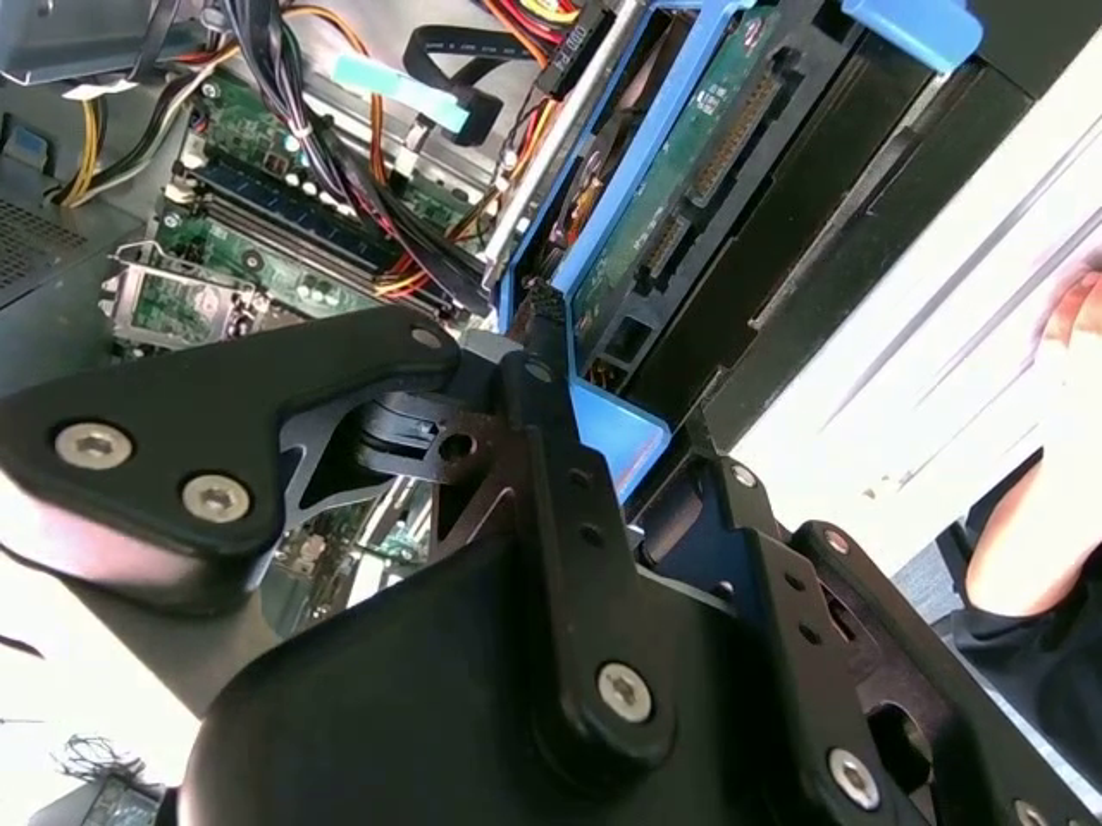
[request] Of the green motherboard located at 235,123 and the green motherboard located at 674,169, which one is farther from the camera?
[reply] green motherboard located at 235,123
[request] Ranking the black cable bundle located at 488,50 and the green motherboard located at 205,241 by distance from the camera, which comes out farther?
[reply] green motherboard
